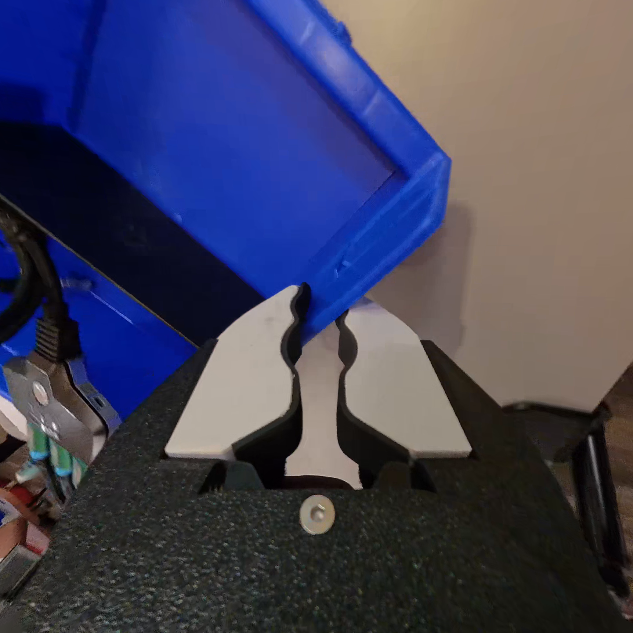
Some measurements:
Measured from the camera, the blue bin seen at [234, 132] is 0.179 m away.
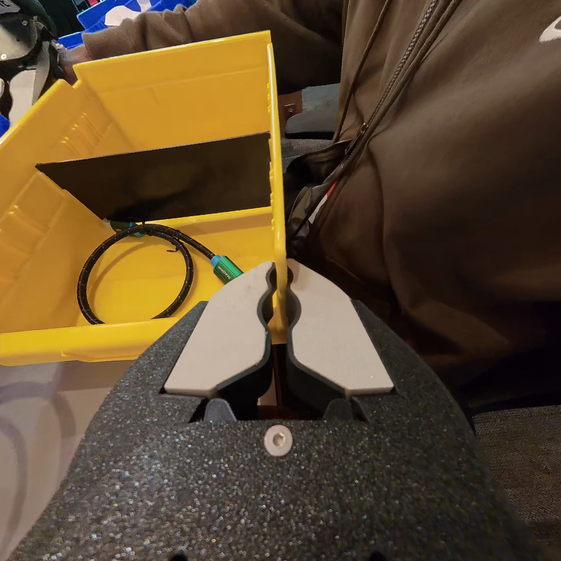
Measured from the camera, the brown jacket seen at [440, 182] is 0.142 m away.
